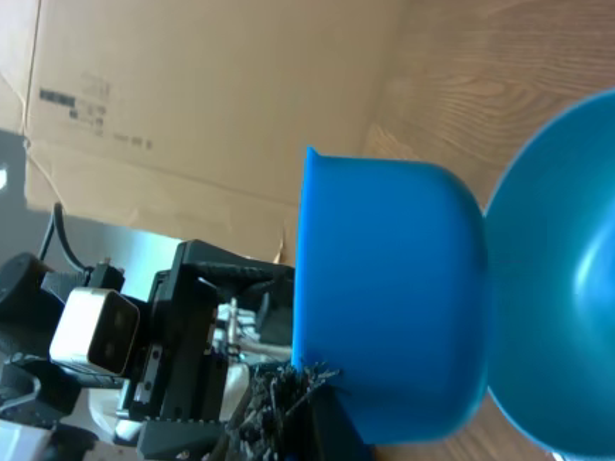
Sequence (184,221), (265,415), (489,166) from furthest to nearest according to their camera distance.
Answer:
(184,221) > (489,166) > (265,415)

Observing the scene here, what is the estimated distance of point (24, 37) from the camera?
2.604ft

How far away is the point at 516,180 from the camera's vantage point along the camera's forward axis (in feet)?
0.910

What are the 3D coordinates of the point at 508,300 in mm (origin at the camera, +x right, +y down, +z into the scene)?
(125, 44, 287)

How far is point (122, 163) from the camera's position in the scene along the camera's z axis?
90.9cm

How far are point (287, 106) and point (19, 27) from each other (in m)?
0.492

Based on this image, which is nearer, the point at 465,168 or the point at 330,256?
the point at 330,256

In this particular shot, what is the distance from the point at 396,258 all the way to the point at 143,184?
90.7cm

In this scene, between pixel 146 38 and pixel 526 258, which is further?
pixel 146 38

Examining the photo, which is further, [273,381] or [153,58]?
[153,58]

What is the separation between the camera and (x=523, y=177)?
275 millimetres

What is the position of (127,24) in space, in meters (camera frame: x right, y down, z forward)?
(-0.321, -0.368, 0.811)

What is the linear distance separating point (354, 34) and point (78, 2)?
19.57 inches

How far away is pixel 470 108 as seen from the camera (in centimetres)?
56.3

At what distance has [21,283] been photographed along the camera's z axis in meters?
0.295

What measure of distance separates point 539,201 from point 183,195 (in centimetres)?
78.6

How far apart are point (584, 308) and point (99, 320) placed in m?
0.282

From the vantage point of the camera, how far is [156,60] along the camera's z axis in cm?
84.1

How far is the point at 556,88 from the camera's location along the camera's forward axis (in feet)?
1.362

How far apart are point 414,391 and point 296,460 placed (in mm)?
38

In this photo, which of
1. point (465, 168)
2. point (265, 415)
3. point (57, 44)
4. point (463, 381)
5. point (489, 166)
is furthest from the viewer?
point (57, 44)

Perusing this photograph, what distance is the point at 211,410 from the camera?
0.955ft

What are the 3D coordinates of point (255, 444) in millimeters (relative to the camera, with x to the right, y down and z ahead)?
(-7, 30, 63)
